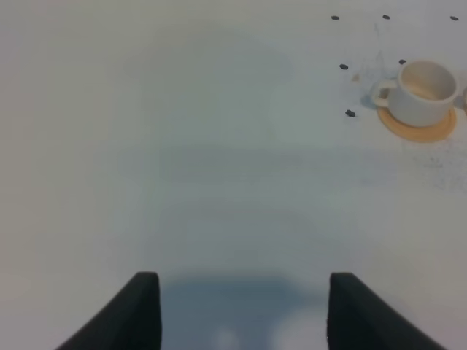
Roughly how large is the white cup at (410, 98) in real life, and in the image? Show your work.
Real size: about 6.0 cm
Endpoints: (397, 119), (435, 62)
Apparent size = sqrt((435 - 397)^2 + (119 - 62)^2) = 69 px
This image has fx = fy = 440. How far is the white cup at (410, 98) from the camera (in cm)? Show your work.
Depth = focal length * real size / apparent size = 440 * 6.0 / 69 = 38.3 cm
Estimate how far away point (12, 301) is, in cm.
30.0
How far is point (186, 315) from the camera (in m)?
0.294
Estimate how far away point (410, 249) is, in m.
0.323
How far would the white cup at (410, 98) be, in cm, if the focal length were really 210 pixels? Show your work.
Depth = focal length * real size / apparent size = 210 * 6.0 / 69 = 18.3 cm
